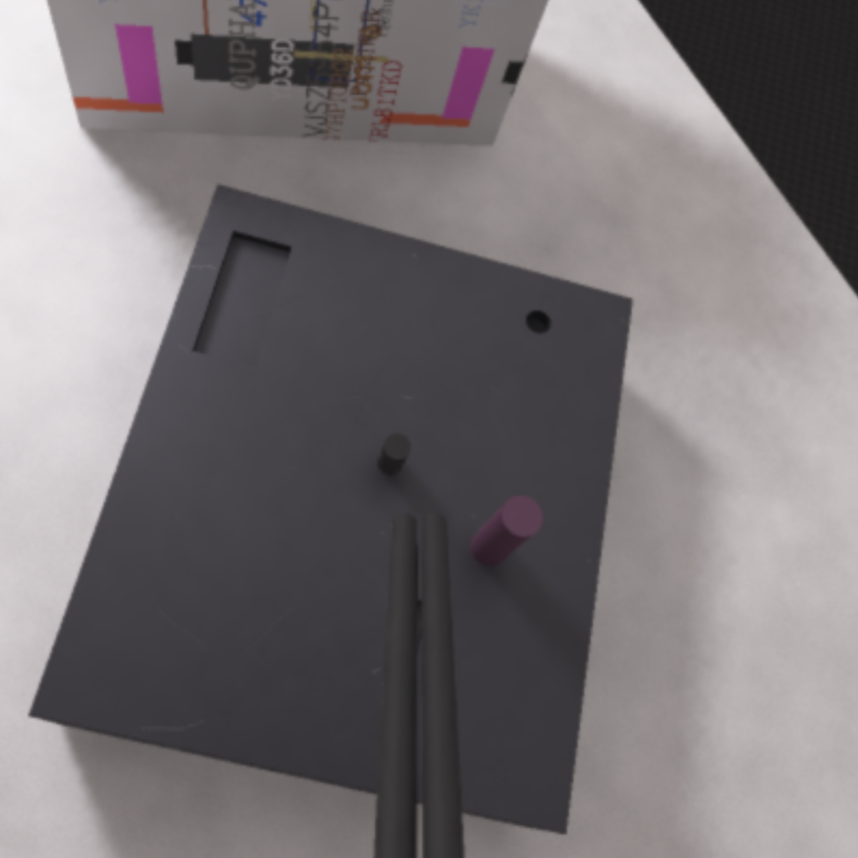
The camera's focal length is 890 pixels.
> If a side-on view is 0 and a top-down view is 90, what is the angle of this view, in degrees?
66°.
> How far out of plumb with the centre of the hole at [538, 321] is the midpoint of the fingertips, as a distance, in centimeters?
11.4 cm.
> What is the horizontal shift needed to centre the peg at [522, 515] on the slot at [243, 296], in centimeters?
10.3 cm.
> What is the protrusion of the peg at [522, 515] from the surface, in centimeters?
3.3 cm.
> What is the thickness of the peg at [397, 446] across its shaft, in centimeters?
0.7 cm.
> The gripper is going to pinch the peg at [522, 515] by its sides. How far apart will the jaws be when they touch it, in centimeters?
1.0 cm.
